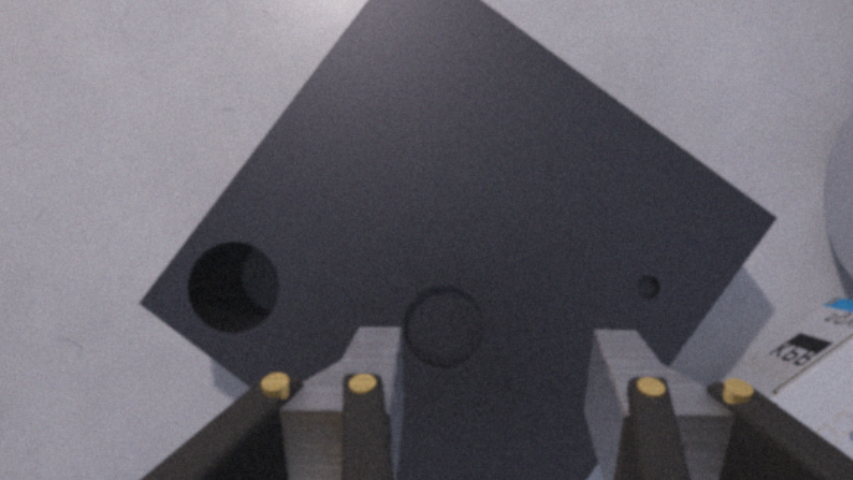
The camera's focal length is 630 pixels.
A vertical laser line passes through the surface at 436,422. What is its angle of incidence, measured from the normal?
Around 0 degrees.

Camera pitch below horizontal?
Around 88 degrees.

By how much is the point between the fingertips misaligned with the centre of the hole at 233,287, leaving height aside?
Around 0.078 metres.

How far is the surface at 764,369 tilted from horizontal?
Around 90 degrees.

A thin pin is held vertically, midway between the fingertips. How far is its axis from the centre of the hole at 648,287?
Around 0.053 metres.

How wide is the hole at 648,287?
Around 0.007 metres.

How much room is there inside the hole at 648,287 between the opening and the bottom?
Around 0.004 metres.

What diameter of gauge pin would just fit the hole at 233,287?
Around 0.028 metres.

